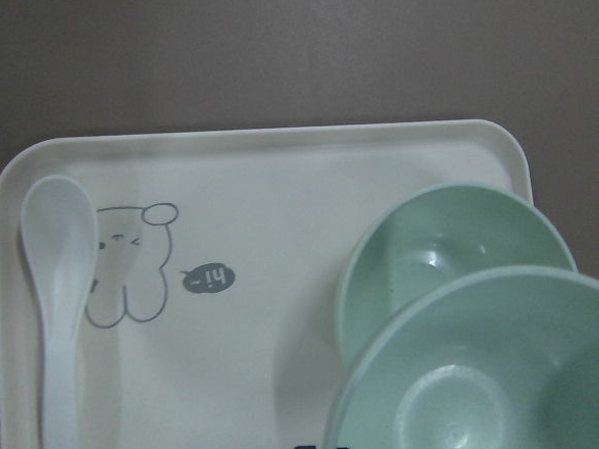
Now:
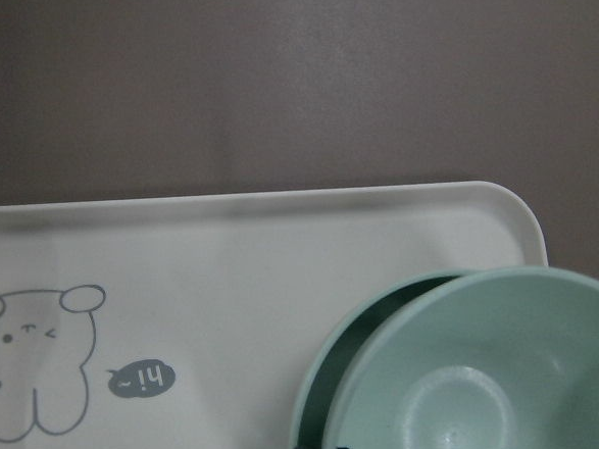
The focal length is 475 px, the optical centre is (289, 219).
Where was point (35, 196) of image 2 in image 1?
[115, 129]
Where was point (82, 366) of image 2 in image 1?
[161, 268]
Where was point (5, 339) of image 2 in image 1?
[100, 246]
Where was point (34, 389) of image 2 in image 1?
[124, 286]
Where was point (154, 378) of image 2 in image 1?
[218, 277]
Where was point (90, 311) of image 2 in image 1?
[166, 224]
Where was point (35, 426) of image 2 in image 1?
[125, 315]
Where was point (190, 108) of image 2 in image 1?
[239, 56]
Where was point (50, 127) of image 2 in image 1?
[124, 71]
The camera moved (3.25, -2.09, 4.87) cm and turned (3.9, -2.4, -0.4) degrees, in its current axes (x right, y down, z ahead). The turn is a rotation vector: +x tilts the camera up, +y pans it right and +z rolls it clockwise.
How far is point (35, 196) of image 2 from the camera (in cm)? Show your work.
Match in image 1: (115, 129)
Lens distortion: small
With the camera's turn undone = (115, 129) rotated by (-3.9, 2.4, 0.4) degrees = (139, 162)
Disparity in x = 139 - 35 = 104 px
Pixels from centre = 139 - 289 = -150 px
Depth = (focal length * move right - pixels from centre * move ahead) / disparity = (475 * 3.25 - (-150) * 4.87) / 104 = (1543.75 - (-730.5)) / 104 = 2274.25 / 104 = 21.9 cm
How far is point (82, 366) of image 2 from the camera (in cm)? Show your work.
Match in image 1: (161, 268)
Lens distortion: small
With the camera's turn undone = (161, 268) rotated by (-3.9, 2.4, 0.4) degrees = (181, 299)
Disparity in x = 181 - 82 = 99 px
Pixels from centre = 181 - 289 = -108 px
Depth = (focal length * move right - pixels from centre * move ahead) / disparity = (475 * 3.25 - (-108) * 4.87) / 99 = (1543.75 - (-525.96)) / 99 = 2069.71 / 99 = 20.9 cm
